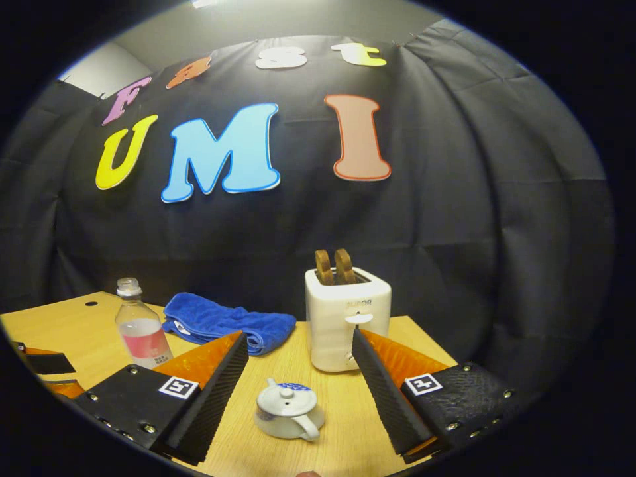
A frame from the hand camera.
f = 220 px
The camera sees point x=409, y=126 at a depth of 20 inches.
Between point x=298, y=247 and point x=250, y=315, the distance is 9 inches.
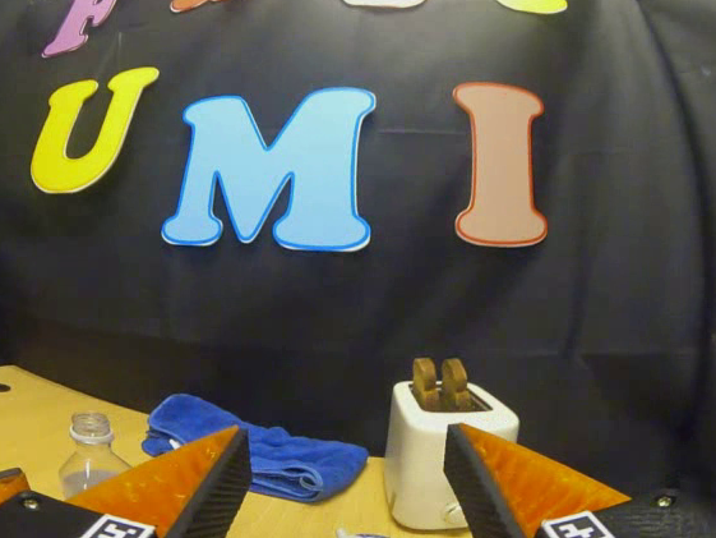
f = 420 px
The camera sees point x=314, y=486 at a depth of 16 inches.
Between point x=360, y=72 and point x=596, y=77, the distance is 18 inches.
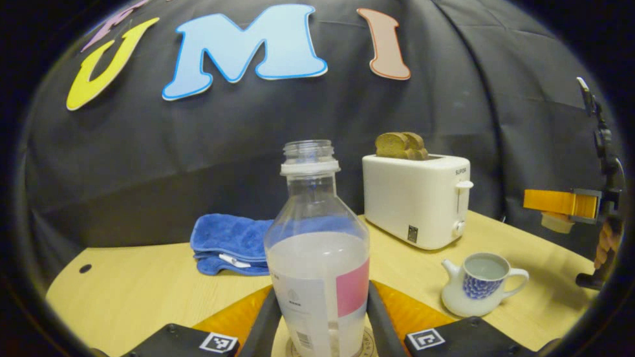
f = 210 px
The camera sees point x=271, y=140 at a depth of 17 inches.
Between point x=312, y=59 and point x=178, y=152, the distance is 15 inches.
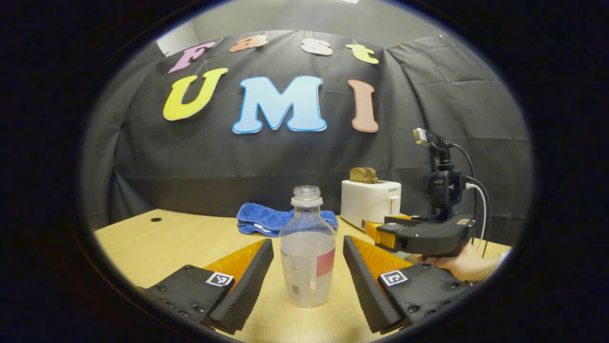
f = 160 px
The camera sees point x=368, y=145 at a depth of 24 inches.
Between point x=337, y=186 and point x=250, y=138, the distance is 16 inches.
